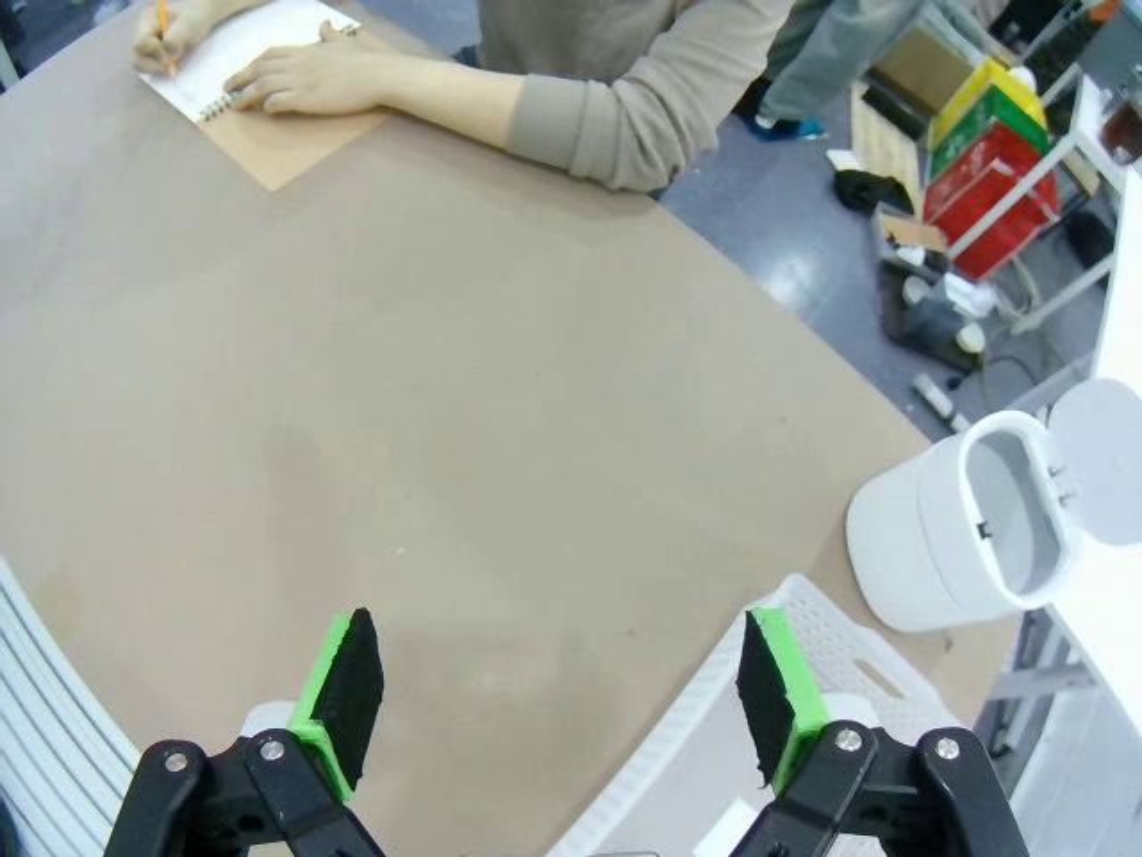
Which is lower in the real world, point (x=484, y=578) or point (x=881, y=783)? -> point (x=484, y=578)
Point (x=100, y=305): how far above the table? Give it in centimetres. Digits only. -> 0.0
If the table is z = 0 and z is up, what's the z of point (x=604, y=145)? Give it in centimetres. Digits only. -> 5.2
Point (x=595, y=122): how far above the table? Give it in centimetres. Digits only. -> 6.6
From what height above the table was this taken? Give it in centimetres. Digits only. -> 42.1
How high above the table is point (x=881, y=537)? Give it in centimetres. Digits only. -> 4.9
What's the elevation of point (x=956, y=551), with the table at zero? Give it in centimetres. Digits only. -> 11.7
